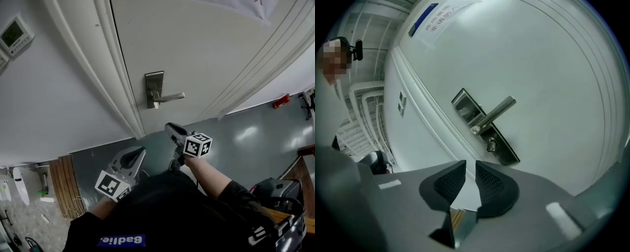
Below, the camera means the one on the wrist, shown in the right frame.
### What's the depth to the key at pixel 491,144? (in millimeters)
228 millimeters

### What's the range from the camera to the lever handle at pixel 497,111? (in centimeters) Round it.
15 centimeters

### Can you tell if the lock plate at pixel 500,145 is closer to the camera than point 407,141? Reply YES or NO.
YES

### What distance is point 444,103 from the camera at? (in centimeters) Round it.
28 centimeters

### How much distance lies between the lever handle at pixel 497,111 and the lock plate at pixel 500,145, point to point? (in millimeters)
140 millimeters

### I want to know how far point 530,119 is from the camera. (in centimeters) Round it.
18 centimeters

